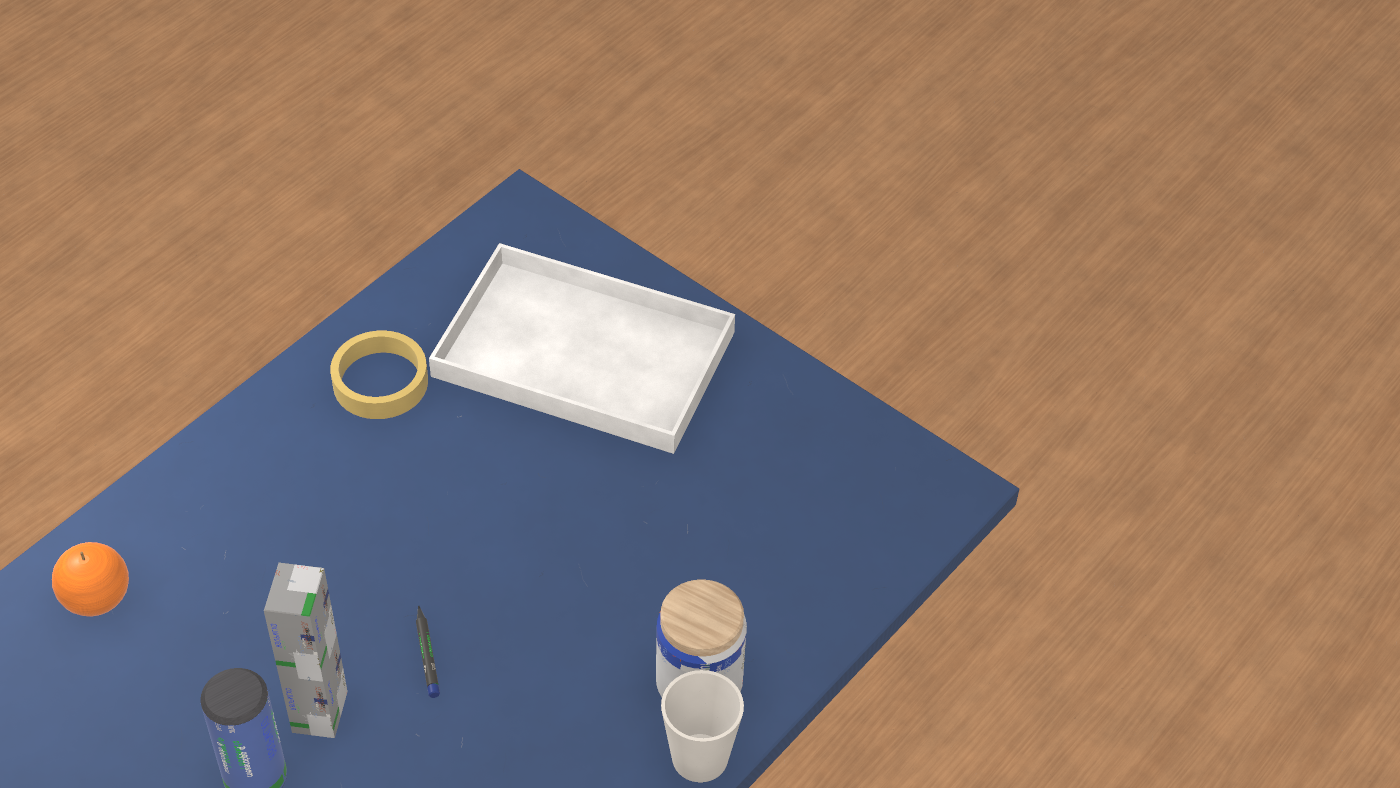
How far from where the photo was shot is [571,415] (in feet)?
6.88

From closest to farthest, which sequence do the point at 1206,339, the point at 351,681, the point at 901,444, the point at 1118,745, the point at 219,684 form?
the point at 219,684
the point at 351,681
the point at 901,444
the point at 1118,745
the point at 1206,339

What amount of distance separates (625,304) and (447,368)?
198mm

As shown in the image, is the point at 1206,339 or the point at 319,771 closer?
the point at 319,771

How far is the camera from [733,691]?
1.82m

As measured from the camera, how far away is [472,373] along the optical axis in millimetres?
2104

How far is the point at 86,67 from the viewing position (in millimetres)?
3480

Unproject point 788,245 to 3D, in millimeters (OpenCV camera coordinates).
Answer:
(132, -221, 3270)

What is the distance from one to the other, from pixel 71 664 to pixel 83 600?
0.06m

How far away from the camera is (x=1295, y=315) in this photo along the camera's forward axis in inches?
126.15

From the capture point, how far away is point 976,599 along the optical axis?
287.3cm

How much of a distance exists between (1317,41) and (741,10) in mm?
943

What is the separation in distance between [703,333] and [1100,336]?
115.0 cm

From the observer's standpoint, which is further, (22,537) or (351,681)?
(22,537)

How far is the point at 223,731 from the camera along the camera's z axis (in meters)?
1.74

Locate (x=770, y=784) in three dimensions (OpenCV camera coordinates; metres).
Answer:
(0.086, 0.479, 2.692)

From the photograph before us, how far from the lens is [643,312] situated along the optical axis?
7.182 ft
